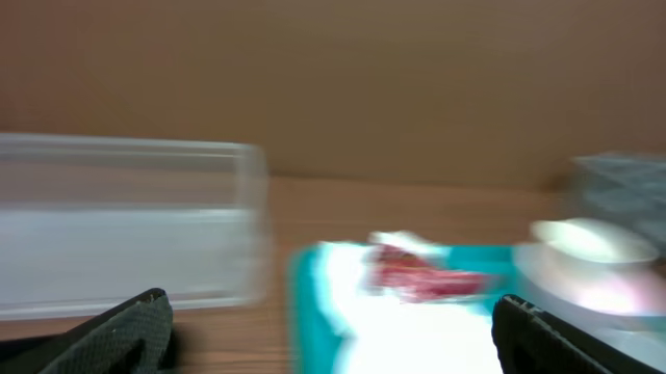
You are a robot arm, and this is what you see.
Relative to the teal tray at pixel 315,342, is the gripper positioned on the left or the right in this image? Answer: right
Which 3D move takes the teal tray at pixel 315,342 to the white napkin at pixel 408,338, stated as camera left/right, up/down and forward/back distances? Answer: 84 mm right, 2 mm up and 3 mm forward
